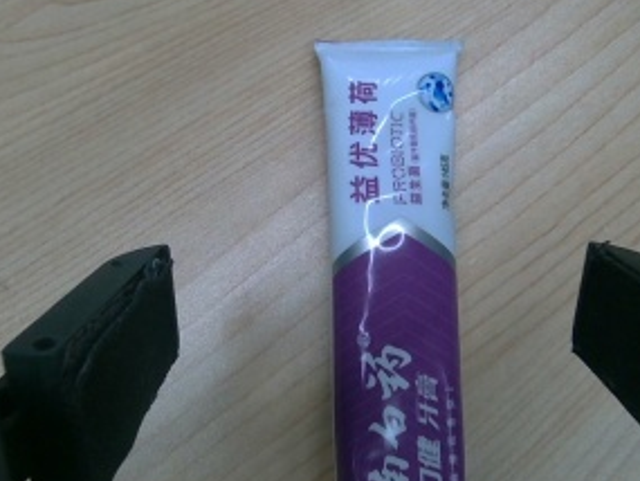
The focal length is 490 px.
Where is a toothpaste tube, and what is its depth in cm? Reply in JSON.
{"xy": [387, 77], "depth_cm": 14.5}
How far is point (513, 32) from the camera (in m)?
0.16
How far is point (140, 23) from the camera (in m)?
0.16
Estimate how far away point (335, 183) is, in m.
0.14
